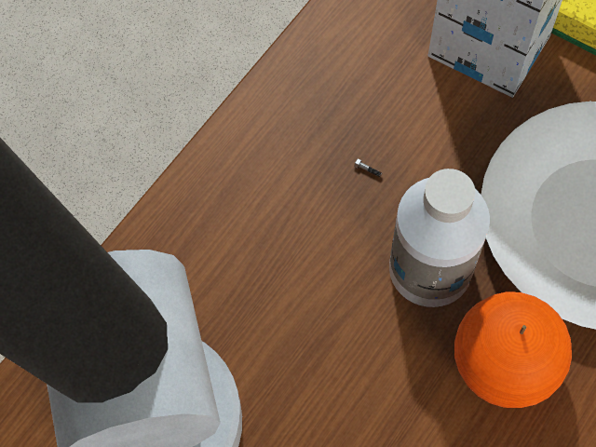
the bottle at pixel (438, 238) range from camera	679 mm
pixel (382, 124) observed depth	823 mm
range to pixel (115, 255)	586 mm
